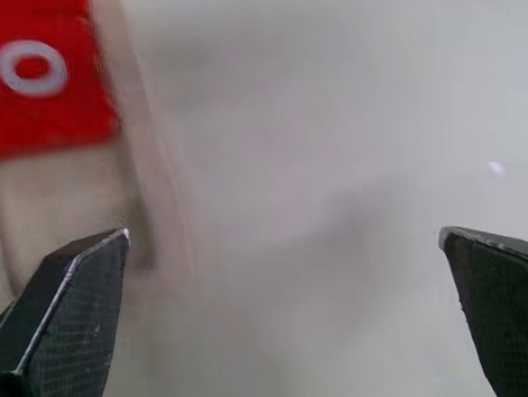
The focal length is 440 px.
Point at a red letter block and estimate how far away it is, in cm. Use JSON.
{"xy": [37, 98], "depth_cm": 10.3}
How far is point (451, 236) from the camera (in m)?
0.10
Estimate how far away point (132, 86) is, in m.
0.12
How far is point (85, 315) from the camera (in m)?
0.07
